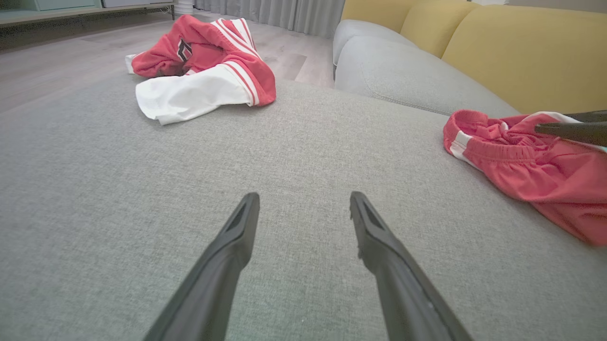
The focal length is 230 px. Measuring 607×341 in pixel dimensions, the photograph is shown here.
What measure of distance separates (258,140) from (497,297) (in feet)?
0.761

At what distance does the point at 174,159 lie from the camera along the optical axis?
0.196m

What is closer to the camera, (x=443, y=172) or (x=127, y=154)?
(x=127, y=154)

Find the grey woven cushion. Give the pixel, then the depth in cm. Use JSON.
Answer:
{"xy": [118, 190], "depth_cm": 16.6}

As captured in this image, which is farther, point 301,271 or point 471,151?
point 471,151

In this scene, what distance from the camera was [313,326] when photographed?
0.131 meters

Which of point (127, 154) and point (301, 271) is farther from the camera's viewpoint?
point (127, 154)

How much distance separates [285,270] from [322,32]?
377.1 centimetres

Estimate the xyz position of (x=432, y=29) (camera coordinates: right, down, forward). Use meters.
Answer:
(0.906, -1.072, 1.585)

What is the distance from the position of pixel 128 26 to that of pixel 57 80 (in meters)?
1.266

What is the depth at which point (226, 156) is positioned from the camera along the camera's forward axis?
208 millimetres

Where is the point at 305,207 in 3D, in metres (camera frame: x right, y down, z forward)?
(0.001, 0.021, 0.182)

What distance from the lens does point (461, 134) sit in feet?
0.844

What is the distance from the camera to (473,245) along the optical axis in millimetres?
184

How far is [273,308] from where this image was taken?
0.439 ft

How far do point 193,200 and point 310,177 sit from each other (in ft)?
0.316

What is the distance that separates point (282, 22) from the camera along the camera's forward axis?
3193mm

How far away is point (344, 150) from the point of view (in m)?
0.244
